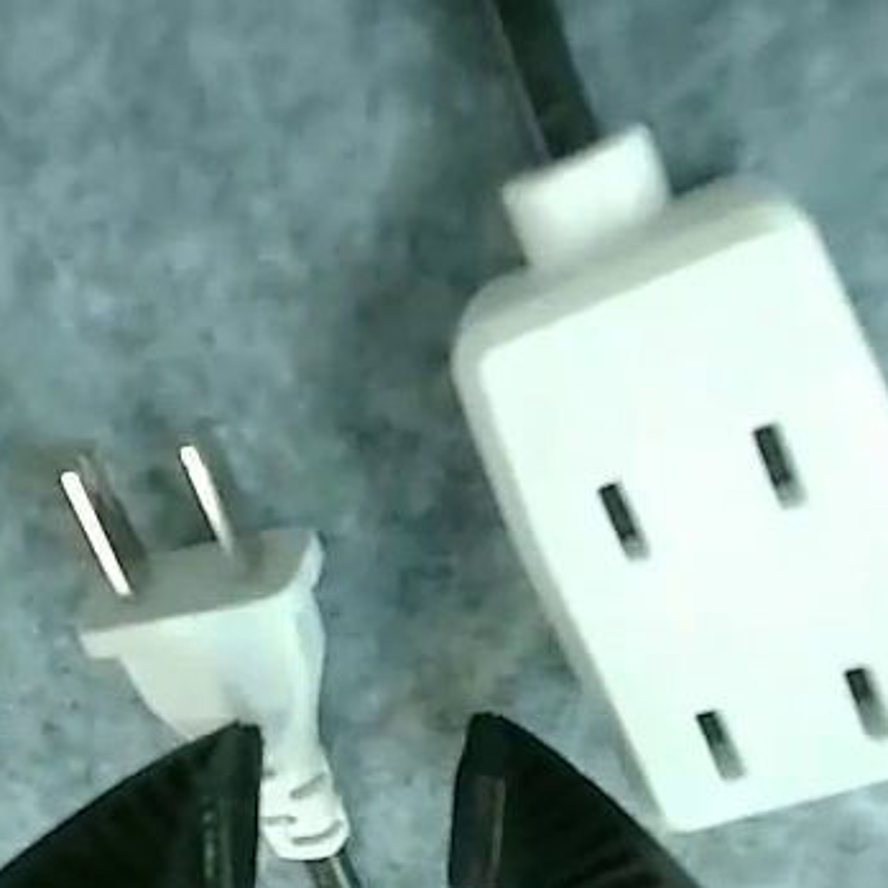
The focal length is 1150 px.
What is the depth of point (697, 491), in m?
0.090
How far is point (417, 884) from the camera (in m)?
0.132
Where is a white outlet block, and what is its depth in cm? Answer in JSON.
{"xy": [720, 493], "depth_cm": 9.0}
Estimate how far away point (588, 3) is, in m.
0.086
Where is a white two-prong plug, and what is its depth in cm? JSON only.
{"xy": [210, 636], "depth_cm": 11.4}
